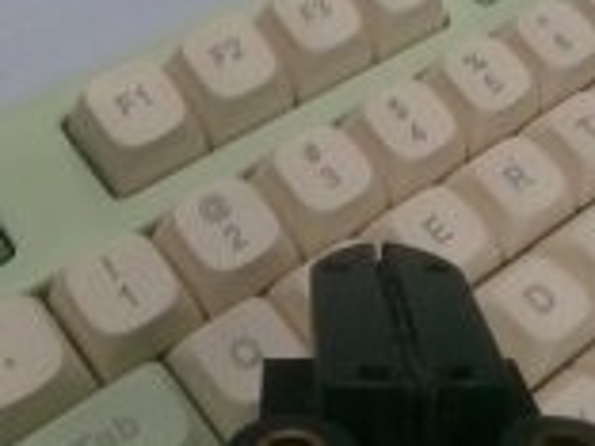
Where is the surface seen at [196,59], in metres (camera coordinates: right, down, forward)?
(-0.017, -0.028, 0.142)

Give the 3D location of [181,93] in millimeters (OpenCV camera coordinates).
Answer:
(-20, -22, 144)

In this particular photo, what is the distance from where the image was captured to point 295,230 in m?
0.133

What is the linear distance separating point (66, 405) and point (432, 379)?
62mm

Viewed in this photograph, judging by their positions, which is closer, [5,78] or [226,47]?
[226,47]

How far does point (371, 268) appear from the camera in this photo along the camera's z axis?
10.1 centimetres

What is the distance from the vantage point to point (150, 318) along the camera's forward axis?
0.119m

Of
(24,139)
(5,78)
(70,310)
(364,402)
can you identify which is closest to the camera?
(364,402)

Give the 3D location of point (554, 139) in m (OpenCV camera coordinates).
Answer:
(0.045, -0.015, 0.148)

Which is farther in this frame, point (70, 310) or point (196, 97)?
point (196, 97)

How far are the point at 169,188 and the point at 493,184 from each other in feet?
0.178

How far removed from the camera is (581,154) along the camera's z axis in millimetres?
146

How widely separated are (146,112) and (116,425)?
2.05 inches

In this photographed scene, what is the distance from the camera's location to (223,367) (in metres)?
0.118

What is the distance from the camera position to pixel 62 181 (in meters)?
0.138

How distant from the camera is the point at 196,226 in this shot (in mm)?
127

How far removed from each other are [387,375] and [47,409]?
0.192 feet

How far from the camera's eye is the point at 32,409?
11.2 cm

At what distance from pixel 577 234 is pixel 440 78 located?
1.45 inches

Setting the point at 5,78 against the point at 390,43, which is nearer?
the point at 390,43

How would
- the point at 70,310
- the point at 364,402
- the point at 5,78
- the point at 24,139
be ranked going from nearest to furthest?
1. the point at 364,402
2. the point at 70,310
3. the point at 24,139
4. the point at 5,78

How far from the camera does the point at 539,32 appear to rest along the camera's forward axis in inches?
6.21

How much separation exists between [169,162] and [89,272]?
0.027m
